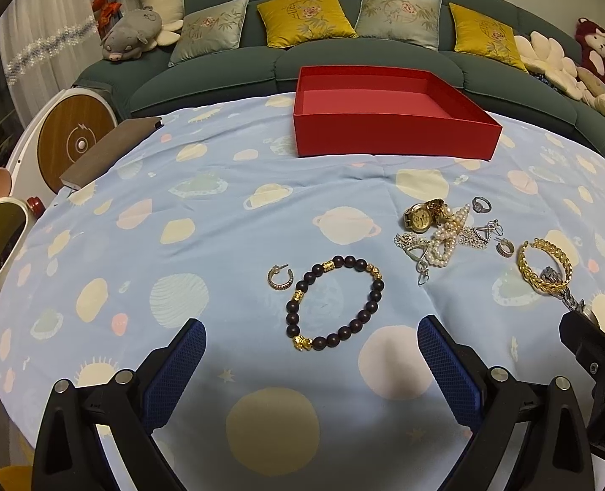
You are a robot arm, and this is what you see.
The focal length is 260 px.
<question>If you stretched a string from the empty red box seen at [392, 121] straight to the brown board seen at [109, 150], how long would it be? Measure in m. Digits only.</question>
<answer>0.459</answer>
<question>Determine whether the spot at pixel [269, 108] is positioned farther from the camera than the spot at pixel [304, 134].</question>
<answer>yes</answer>
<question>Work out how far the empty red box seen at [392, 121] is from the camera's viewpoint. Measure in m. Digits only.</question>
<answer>0.227</answer>
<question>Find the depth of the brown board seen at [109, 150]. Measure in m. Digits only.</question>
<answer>0.354</answer>
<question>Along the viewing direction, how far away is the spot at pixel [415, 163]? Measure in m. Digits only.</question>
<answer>0.246</answer>
